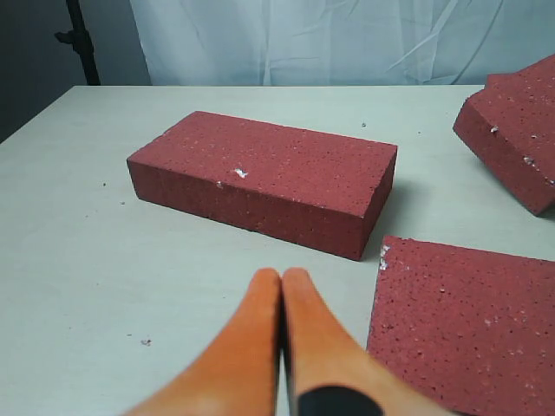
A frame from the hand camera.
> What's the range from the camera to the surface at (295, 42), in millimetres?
674 mm
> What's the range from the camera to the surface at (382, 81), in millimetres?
691 mm
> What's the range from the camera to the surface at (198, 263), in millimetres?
365 mm
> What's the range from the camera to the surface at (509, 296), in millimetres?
259 mm
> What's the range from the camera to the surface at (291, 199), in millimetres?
353 mm
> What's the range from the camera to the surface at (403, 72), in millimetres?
679 mm
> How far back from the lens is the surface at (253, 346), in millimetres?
78 mm
